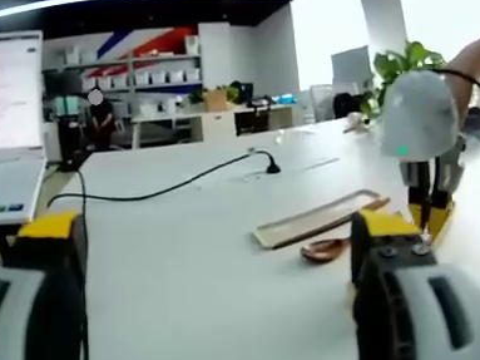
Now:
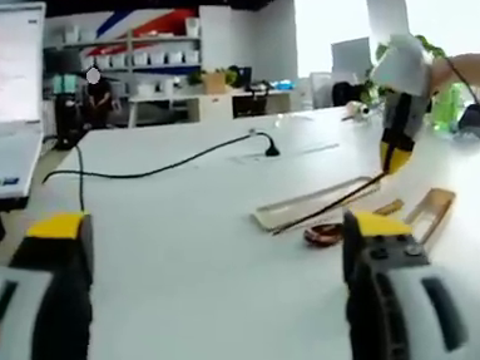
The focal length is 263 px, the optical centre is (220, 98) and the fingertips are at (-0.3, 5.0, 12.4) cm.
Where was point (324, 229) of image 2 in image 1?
[323, 245]
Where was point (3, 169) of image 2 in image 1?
[7, 196]
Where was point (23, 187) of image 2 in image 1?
[28, 213]
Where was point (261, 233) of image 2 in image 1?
[261, 252]
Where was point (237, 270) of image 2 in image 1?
[238, 287]
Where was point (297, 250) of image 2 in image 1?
[298, 267]
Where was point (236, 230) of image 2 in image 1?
[237, 249]
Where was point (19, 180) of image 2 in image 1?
[24, 206]
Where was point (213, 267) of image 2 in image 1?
[215, 286]
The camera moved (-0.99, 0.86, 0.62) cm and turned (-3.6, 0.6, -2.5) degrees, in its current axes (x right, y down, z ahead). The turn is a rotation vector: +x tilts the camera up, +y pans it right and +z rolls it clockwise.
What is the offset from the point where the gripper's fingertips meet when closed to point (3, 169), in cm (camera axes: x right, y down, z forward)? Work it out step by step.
Match in image 1: (7, 196)
Lens distortion: too large to triangulate
Estimated depth ≈ 20.0 cm
Right of the camera ≈ -23.2 cm
Down from the camera ≈ 7.6 cm
From the fingertips = (right, down, depth) − fingertips = (-23.2, 7.6, 20.0) − (-0.3, 5.0, 12.4) = (-22.9, 2.6, 7.6) cm
Would closing now pinch that exact spot? no
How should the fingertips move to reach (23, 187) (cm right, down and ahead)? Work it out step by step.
Match in image 1: (28, 213)
Lens distortion: too large to triangulate
Estimated depth ≈ 17.6 cm
Right of the camera ≈ -17.7 cm
Down from the camera ≈ 8.0 cm
From the fingertips = (right, down, depth) − fingertips = (-17.7, 8.0, 17.6) − (-0.3, 5.0, 12.4) = (-17.4, 3.0, 5.2) cm
Would closing now pinch that exact spot? no
